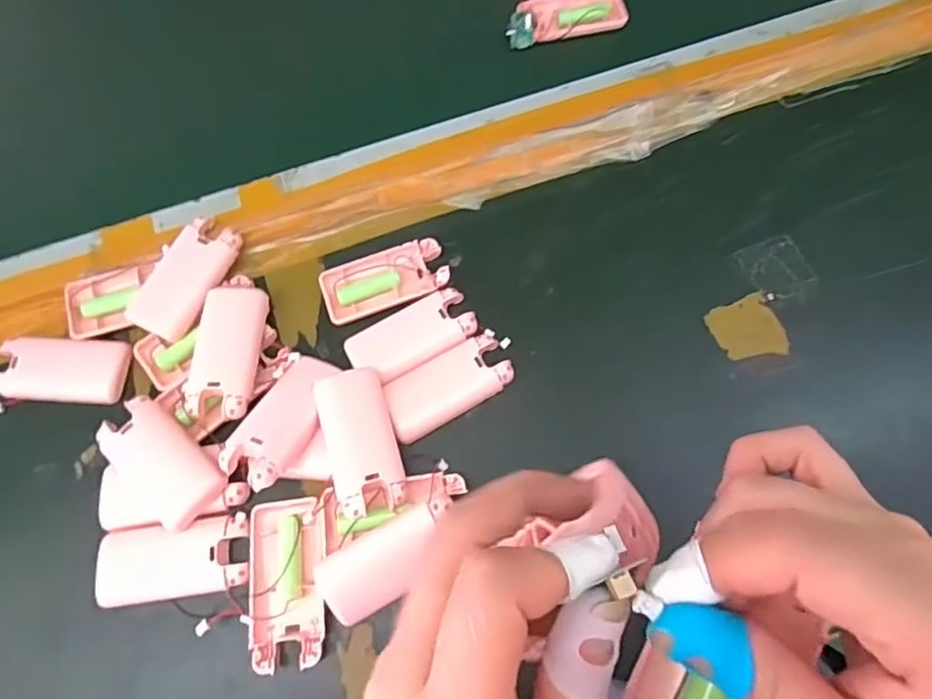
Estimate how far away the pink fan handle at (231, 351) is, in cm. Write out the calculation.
Edge pixels: (252, 287), (225, 419)
Physical size ≈ 9.5 cm
Size in pixels = √((252 − 225)² + (419 − 287)²) = 135 px
Focal length ≈ 600 px
Depth = focal length × physical size / size in pixels = 600 × 9.5 / 135 = 42.2 cm
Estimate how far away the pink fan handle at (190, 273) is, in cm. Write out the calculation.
Edge pixels: (229, 229), (158, 337)
Physical size ≈ 9.7 cm
Size in pixels = √((229 − 158)² + (337 − 229)²) = 129 px
Depth = focal length × physical size / size in pixels = 600 × 9.7 / 129 = 45.1 cm
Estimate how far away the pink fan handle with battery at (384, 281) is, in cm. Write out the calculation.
Edge pixels: (326, 307), (448, 266)
Physical size ≈ 10.1 cm
Size in pixels = √((448 − 326)² + (307 − 266)²) = 129 px
Depth = focal length × physical size / size in pixels = 600 × 10.1 / 129 = 47.0 cm
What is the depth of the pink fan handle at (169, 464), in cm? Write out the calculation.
Edge pixels: (147, 398), (148, 524)
Physical size ≈ 8.4 cm
Size in pixels = √((148 − 147)² + (524 − 398)²) = 126 px
Depth = focal length × physical size / size in pixels = 600 × 8.4 / 126 = 40.0 cm
